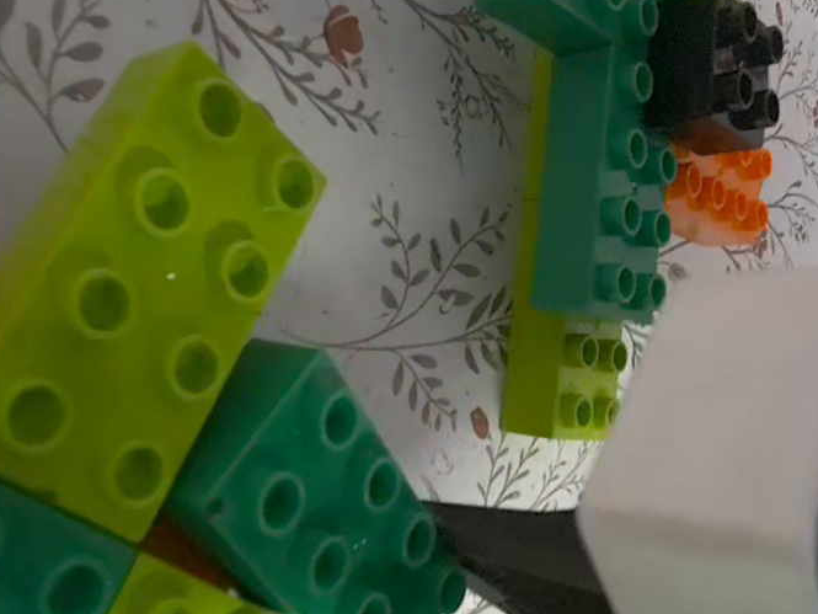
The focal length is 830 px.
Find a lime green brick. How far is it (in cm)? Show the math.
Position in the image: (76, 377)
Edge pixels: (16, 485), (228, 81)
Size in the image = √((228 - 16)² + (485 - 81)²) = 456 px
Real size ≈ 6.1 cm
Distance from the camera = focal length · real size / size in the image = 830 · 6.1 / 456 = 11.1 cm
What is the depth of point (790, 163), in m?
0.390
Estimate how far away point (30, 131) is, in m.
0.137
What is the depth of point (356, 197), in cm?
18.8
